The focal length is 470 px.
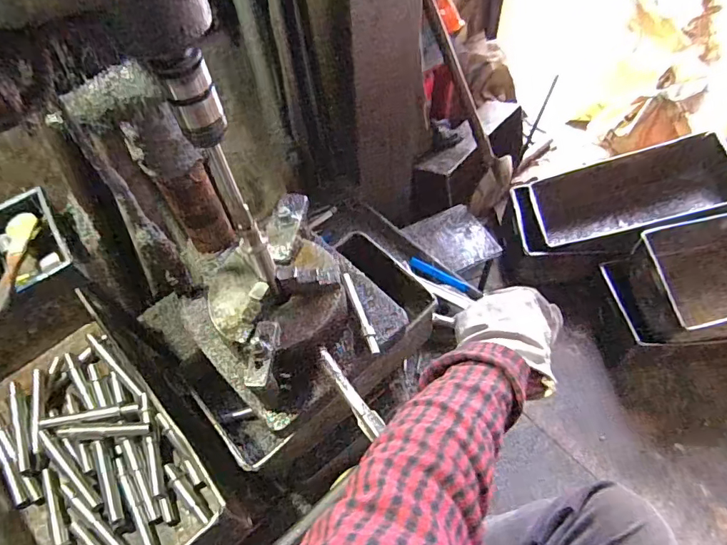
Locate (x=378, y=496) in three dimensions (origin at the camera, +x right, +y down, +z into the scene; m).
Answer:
(0.010, 0.142, 0.286)

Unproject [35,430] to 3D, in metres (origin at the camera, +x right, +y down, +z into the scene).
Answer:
(-0.609, 0.297, 0.854)

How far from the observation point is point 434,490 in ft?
1.000

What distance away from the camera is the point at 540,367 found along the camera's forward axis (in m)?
0.503

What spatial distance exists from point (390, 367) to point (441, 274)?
14.18 inches

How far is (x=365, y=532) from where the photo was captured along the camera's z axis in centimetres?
25.8

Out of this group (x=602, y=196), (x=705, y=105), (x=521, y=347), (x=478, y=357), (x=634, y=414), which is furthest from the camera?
(x=705, y=105)

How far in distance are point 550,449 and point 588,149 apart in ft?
4.597

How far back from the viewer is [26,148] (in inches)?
47.40

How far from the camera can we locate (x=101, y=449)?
0.824m

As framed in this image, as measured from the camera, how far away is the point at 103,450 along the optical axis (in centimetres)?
82.4

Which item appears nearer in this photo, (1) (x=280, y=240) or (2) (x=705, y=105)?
(1) (x=280, y=240)

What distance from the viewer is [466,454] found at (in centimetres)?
34.8

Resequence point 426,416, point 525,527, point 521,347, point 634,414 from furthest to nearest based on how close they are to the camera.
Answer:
point 634,414
point 525,527
point 521,347
point 426,416

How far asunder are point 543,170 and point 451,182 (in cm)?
69.1

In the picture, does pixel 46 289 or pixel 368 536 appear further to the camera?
pixel 46 289

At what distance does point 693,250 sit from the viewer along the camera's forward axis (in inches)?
66.99

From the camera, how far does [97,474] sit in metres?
0.812

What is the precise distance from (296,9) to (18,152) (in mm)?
823

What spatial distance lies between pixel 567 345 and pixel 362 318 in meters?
1.142

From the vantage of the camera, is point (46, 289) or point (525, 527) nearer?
point (525, 527)

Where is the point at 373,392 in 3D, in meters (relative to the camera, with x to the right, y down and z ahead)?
(0.022, 0.244, 0.929)

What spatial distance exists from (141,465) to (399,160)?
3.663ft
